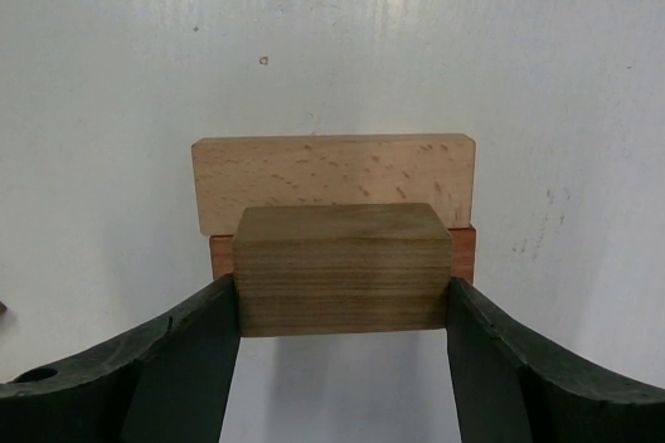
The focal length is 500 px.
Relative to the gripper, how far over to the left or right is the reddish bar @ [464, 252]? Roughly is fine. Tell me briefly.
The side-to-side move that centers the gripper on the reddish bar @ [464, 252] is 0.04 m right.
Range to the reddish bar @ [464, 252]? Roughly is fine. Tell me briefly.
The reddish bar @ [464, 252] has a depth from the camera of 0.17 m.
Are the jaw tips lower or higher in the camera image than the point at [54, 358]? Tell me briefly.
The jaw tips are higher in the camera image.
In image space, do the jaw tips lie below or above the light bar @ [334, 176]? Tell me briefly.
The jaw tips appear below the light bar @ [334, 176] in the photo.
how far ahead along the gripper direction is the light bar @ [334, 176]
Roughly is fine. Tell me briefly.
The approach-axis offset between the TCP and the light bar @ [334, 176] is 0.03 m.
